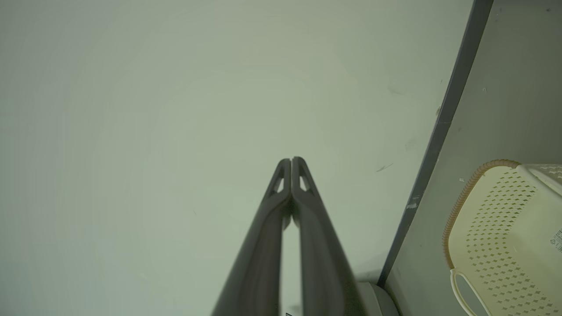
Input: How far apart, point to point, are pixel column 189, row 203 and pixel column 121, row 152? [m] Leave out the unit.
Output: 0.243
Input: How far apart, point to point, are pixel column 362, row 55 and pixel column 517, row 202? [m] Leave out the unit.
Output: 0.420
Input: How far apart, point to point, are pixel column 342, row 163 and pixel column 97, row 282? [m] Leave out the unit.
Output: 1.159
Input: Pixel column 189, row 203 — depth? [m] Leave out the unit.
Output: 0.691
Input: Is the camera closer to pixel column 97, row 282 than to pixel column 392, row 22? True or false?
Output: False.
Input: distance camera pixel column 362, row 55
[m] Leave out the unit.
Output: 0.477
